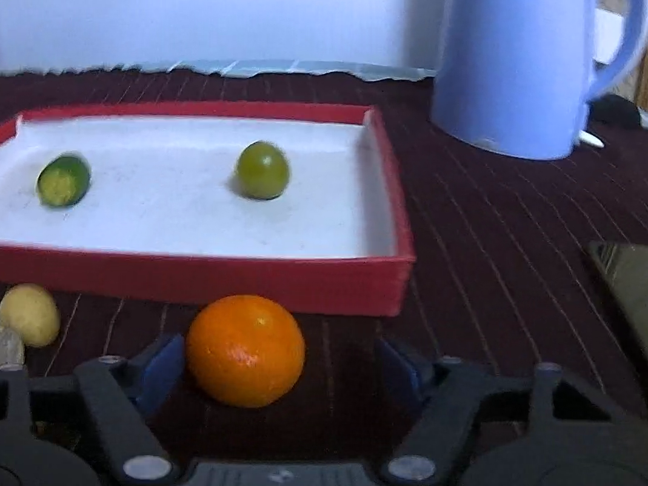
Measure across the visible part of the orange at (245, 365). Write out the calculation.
Real size ≈ 3.7 cm
Opposite edges: (245, 295), (245, 407)
Size in pixels = 407 - 295 = 112 px
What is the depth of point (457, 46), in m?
0.36
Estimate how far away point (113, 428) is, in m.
0.07
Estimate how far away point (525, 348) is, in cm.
17.5
